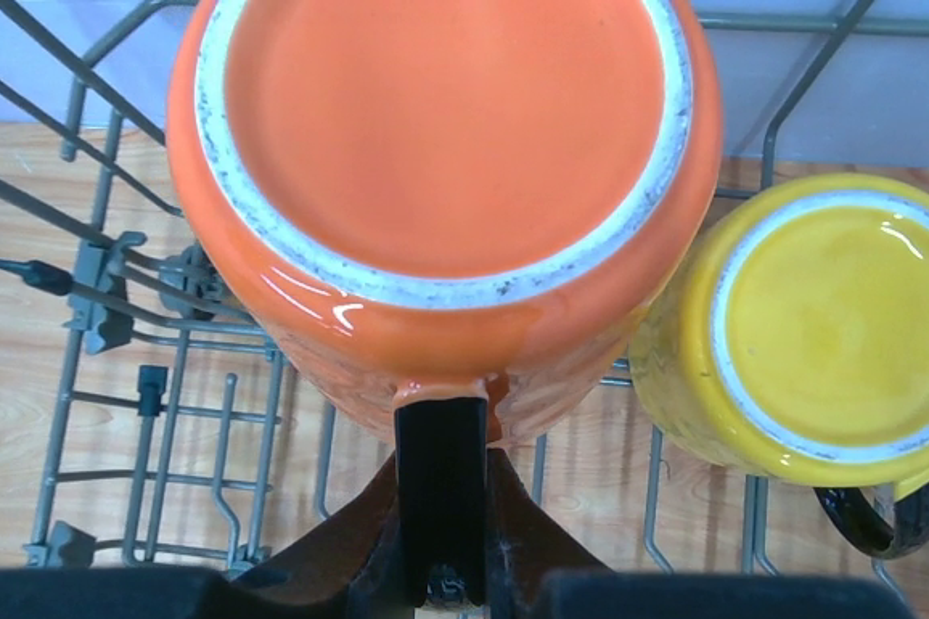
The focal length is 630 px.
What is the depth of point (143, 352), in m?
0.306
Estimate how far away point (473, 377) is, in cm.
8.7
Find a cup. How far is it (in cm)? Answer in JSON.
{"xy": [447, 196], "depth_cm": 8.2}
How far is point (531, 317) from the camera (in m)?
0.080
